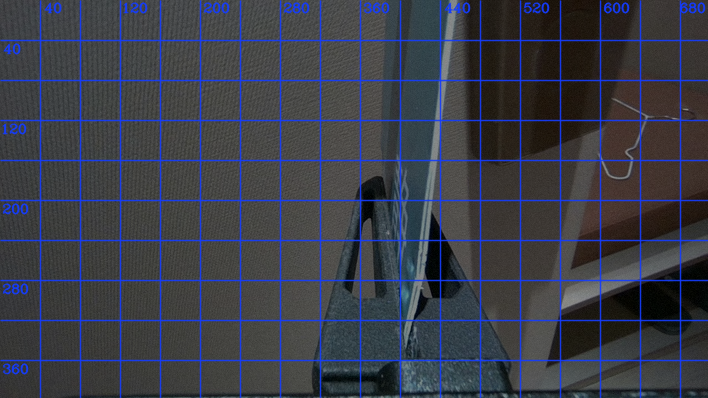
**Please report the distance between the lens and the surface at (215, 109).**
16.1 cm

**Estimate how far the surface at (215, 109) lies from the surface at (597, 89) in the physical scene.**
18.4 cm

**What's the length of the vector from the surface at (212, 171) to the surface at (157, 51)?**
5.8 cm

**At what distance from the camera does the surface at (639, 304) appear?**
89.8 cm

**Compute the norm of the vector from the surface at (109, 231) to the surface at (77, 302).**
5.6 cm

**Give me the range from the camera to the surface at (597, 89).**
18.0 cm

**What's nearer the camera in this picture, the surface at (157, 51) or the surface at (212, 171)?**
the surface at (157, 51)

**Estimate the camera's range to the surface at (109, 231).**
18.3 cm

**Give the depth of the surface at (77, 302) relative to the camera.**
20.4 cm

